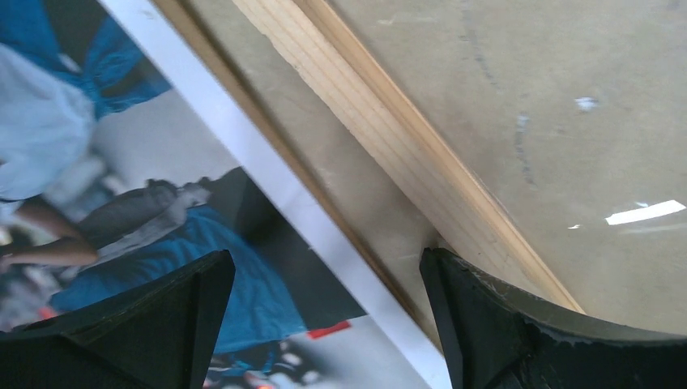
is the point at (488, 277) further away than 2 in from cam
yes

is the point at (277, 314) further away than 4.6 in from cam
yes

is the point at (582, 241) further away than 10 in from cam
no

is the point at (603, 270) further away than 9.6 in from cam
no

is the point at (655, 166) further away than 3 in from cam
yes

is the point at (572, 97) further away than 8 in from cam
no

